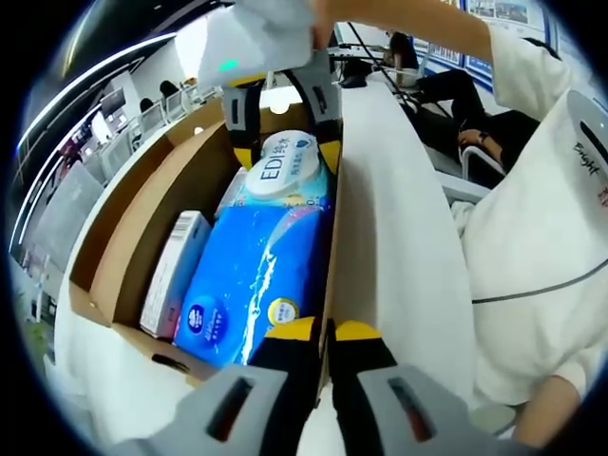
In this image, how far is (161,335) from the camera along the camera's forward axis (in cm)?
10.3

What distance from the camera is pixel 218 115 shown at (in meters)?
0.237

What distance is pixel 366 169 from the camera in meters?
0.264

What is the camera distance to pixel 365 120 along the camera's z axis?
0.360 m

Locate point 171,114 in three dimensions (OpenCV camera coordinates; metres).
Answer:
(-2.272, -1.861, 2.111)

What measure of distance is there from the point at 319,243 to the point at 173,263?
121mm

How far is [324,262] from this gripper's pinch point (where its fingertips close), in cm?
3.7

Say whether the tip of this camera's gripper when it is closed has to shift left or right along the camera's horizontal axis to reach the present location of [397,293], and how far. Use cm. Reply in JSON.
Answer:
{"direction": "right", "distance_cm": 7.6}

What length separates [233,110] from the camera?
0.499ft

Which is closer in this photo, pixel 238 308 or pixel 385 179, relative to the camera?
pixel 238 308

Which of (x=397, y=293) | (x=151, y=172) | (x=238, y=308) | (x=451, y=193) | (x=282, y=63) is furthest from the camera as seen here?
(x=451, y=193)

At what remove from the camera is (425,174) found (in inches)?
9.77

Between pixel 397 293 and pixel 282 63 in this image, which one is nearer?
pixel 282 63

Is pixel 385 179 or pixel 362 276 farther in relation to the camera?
pixel 385 179

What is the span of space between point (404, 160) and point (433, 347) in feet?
0.834

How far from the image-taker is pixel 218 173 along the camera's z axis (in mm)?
224

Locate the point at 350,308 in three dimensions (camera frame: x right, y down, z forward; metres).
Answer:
(0.030, 0.065, 0.163)

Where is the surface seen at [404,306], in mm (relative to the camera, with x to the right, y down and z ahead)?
(78, 65, 156)

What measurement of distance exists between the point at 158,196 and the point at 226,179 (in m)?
0.104

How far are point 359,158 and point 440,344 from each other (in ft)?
0.859

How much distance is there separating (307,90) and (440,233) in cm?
19.6

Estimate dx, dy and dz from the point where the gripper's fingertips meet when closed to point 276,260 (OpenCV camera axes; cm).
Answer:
(-2.3, -3.2, 0.7)

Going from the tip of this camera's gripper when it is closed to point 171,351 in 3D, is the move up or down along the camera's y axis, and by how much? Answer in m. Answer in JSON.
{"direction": "down", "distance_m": 0.028}

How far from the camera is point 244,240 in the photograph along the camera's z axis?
145 mm

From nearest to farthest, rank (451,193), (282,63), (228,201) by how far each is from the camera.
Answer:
1. (282,63)
2. (228,201)
3. (451,193)

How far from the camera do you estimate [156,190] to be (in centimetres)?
16.8

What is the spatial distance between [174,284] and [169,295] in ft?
0.034
